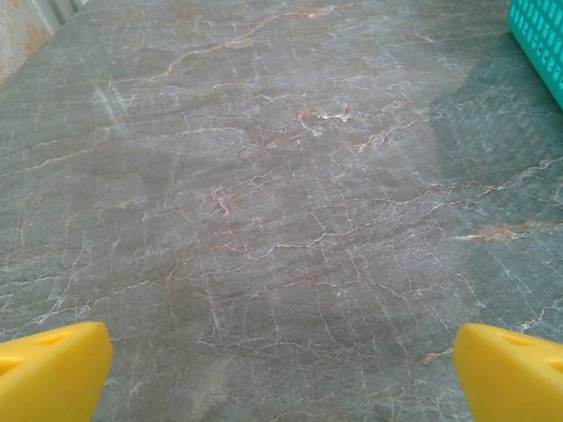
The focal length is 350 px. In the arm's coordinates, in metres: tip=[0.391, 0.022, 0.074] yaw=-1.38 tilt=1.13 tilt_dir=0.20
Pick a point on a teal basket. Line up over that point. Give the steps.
Teal basket: pixel (534, 19)
Where the gripper would land: (286, 390)
Gap right in the image ≈ 0.190 m
Gap up in the image ≈ 0.244 m
Image right, in the arm's axes = (cos(yaw), sin(yaw)) = (cos(-1.38), sin(-1.38)) = (0.190, -0.982)
Image up, in the arm's axes = (-sin(yaw), cos(yaw)) = (0.982, 0.190)
Move = gap right × image right + gap up × image up = 0.190 × (0.190, -0.982) + 0.244 × (0.982, 0.190) = (0.276, -0.140) m
New position = tip + move = (0.391, 0.022) + (0.276, -0.140) = (0.667, -0.118) m
Length of the move = √(0.276² + (-0.140)²) = 0.309 m
Lined up before moving (within 0.02 m)? 0.309 ≥ 0.02, so no
